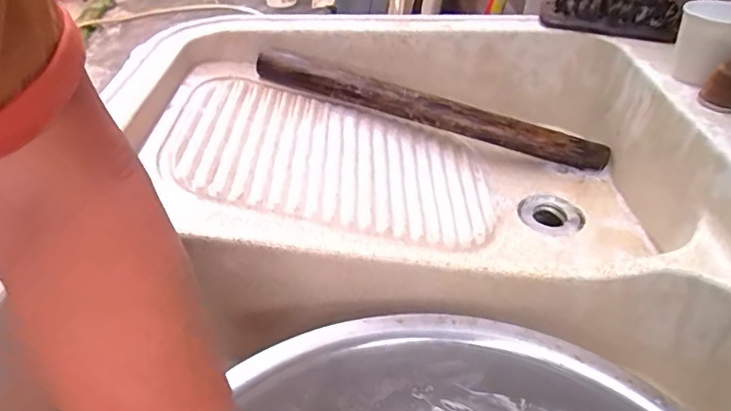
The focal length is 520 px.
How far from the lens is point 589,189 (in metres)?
0.57

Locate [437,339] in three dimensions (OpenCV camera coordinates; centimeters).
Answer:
(5.3, 10.0, 38.7)

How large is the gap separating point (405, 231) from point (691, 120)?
0.26 metres

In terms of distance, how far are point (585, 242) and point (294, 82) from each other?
0.36 metres

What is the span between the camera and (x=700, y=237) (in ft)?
1.33

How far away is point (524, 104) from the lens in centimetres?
65.8

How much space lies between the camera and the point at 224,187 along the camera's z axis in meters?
0.45

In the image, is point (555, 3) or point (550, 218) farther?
point (555, 3)

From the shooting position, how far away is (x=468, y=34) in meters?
0.62

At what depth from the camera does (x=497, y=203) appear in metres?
0.55

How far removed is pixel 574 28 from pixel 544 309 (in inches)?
14.14

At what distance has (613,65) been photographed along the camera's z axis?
57.5 centimetres

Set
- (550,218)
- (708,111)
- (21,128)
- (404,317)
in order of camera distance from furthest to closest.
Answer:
1. (550,218)
2. (708,111)
3. (404,317)
4. (21,128)

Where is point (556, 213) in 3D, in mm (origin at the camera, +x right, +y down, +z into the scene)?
(197, 9, 543)

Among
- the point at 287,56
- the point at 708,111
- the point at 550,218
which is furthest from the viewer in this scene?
the point at 287,56

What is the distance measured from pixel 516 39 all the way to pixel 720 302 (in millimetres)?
368

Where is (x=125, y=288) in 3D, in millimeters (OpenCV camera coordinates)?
(-100, 35, 215)

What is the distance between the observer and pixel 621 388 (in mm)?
351

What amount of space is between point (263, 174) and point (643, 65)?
0.39 meters

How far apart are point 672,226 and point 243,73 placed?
1.540ft

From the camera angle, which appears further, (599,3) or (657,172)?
(599,3)

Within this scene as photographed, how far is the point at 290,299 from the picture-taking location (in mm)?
417
